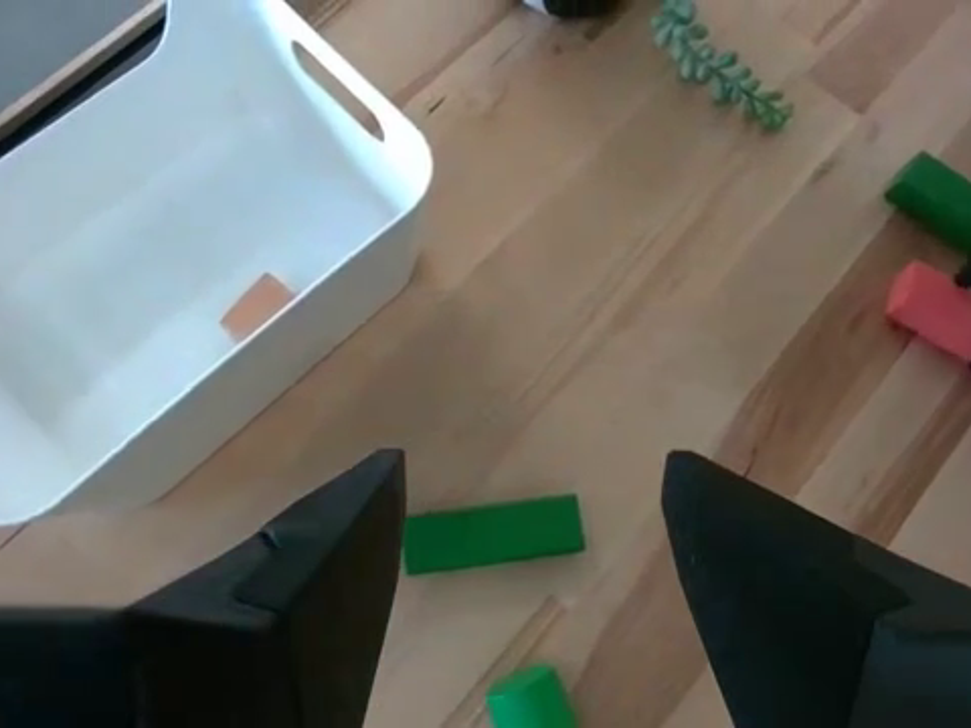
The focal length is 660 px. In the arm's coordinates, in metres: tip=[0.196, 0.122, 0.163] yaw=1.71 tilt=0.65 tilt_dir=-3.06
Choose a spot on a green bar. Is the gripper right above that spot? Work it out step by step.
Green bar: at (524, 528)
Going straight down, the gripper lands at: (494, 535)
Offset right in the image: about 0.012 m
Offset up in the image: about 0.002 m
Image right, in the arm's axes = (cos(yaw), sin(yaw)) = (cos(1.71), sin(1.71)) = (-0.139, 0.990)
Image up, in the arm's axes = (-sin(yaw), cos(yaw)) = (-0.990, -0.139)
Move = offset right * image right + offset up * image up = 0.012 * (-0.139, 0.990) + 0.002 * (-0.990, -0.139) = (-0.004, 0.012) m
Target = tip + move = (0.196, 0.122) + (-0.004, 0.012) = (0.192, 0.134) m
Length of the move = sqrt((-0.004)^2 + 0.012^2) = 0.013 m
Lined up (within 0.02 m)? 0.013 < 0.02, so yes
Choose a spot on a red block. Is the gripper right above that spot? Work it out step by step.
Red block: at (941, 312)
Going straight down, the gripper lands at: (494, 535)
Offset right in the image: about 0.209 m
Offset up in the image: about 0.100 m
Image right, in the arm's axes = (cos(yaw), sin(yaw)) = (cos(1.71), sin(1.71)) = (-0.139, 0.990)
Image up, in the arm's axes = (-sin(yaw), cos(yaw)) = (-0.990, -0.139)
Move = offset right * image right + offset up * image up = 0.209 * (-0.139, 0.990) + 0.100 * (-0.990, -0.139) = (-0.128, 0.193) m
Target = tip + move = (0.196, 0.122) + (-0.128, 0.193) = (0.068, 0.315) m
Length of the move = sqrt((-0.128)^2 + 0.193^2) = 0.232 m
Lined up (within 0.02 m)? 0.232 >= 0.02, so no
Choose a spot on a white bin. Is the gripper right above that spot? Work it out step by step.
White bin: at (47, 286)
Going straight down, the gripper lands at: (494, 535)
Offset right in the image: about -0.205 m
Offset up in the image: about 0.110 m
Image right, in the arm's axes = (cos(yaw), sin(yaw)) = (cos(1.71), sin(1.71)) = (-0.139, 0.990)
Image up, in the arm's axes = (-sin(yaw), cos(yaw)) = (-0.990, -0.139)
Move = offset right * image right + offset up * image up = -0.205 * (-0.139, 0.990) + 0.110 * (-0.990, -0.139) = (-0.080, -0.218) m
Target = tip + move = (0.196, 0.122) + (-0.080, -0.218) = (0.116, -0.096) m
Length of the move = sqrt((-0.080)^2 + (-0.218)^2) = 0.232 m
Lined up (within 0.02 m)? 0.232 >= 0.02, so no
